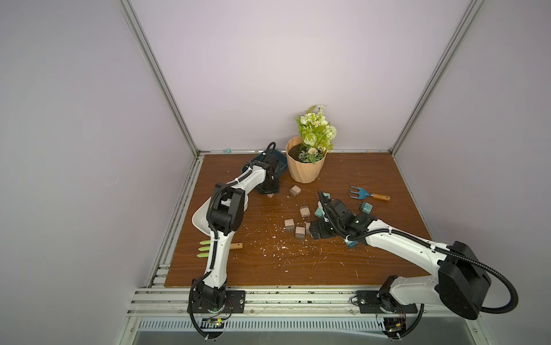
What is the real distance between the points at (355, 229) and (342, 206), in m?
0.088
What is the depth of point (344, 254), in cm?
85.8
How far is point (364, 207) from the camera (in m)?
0.968
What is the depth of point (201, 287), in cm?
65.1
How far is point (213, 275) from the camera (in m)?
0.638
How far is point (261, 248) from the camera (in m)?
0.877
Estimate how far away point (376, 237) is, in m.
0.545
